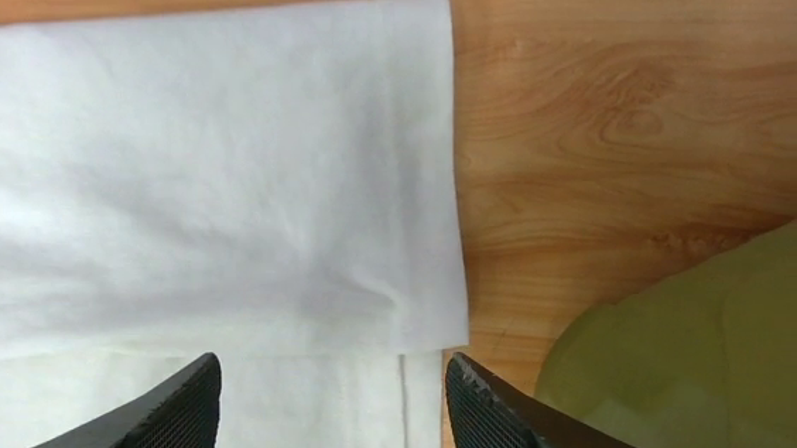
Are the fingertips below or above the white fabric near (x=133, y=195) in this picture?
below
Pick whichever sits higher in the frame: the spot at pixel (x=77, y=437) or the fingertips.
the fingertips
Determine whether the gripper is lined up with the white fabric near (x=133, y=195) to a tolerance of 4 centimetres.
no
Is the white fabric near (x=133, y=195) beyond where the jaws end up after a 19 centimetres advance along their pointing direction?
no
